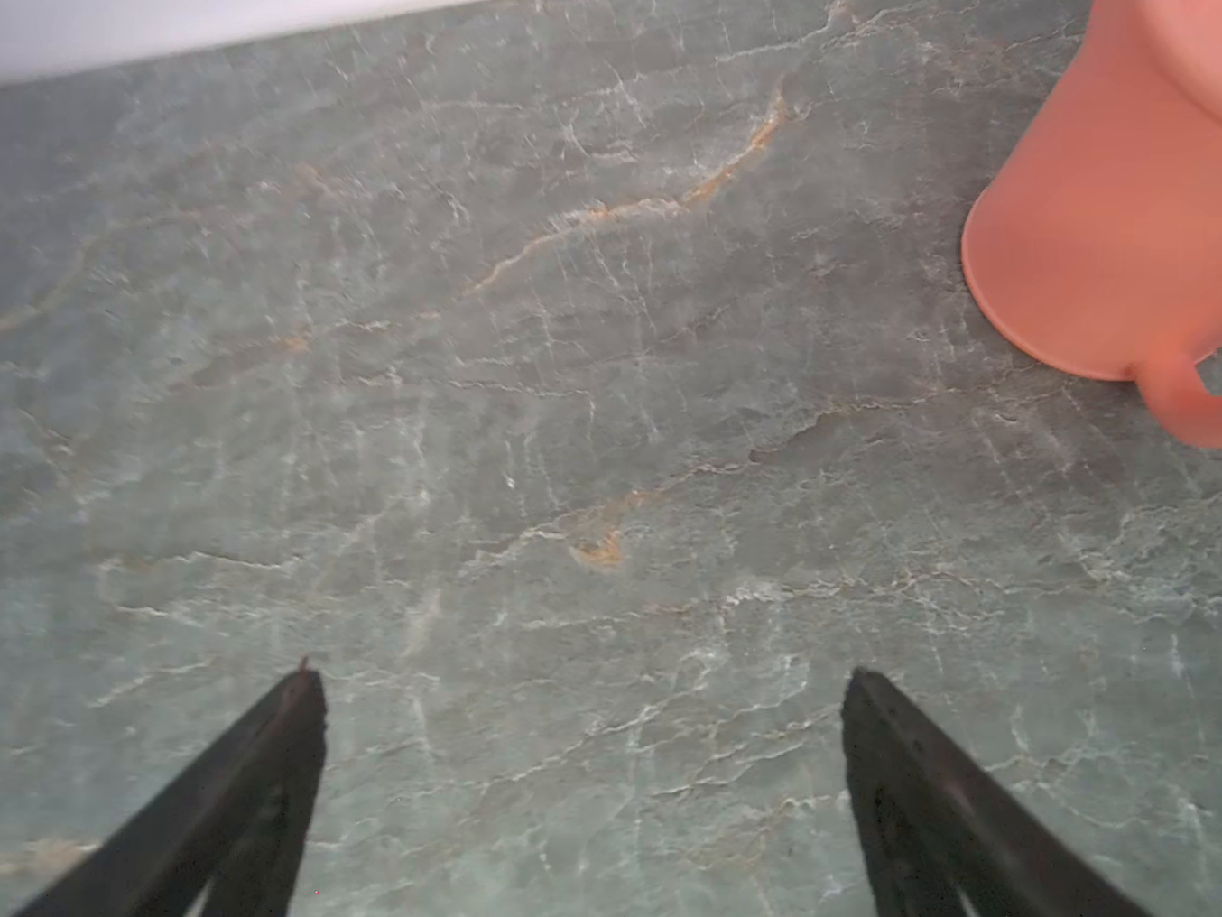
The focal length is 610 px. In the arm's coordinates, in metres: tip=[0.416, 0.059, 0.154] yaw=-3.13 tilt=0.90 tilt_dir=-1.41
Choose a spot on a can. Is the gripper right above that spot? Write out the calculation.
Can: at (1169, 170)
Where the gripper would land: (651, 686)
Gap right in the image ≈ 0.150 m
Gap up in the image ≈ 0.119 m
Image right, in the arm's axes = (cos(yaw), sin(yaw)) = (cos(-3.13), sin(-3.13)) = (-1.000, -0.012)
Image up, in the arm's axes = (-sin(yaw), cos(yaw)) = (0.012, -1.000)
Move = gap right × image right + gap up × image up = 0.150 × (-1.000, -0.012) + 0.119 × (0.012, -1.000) = (-0.149, -0.121) m
Goal = tip + move = (0.416, 0.059) + (-0.149, -0.121) = (0.267, -0.062) m
Length of the move = √((-0.149)² + (-0.121)²) = 0.192 m
Lined up (within 0.02 m)? 0.192 ≥ 0.02, so no
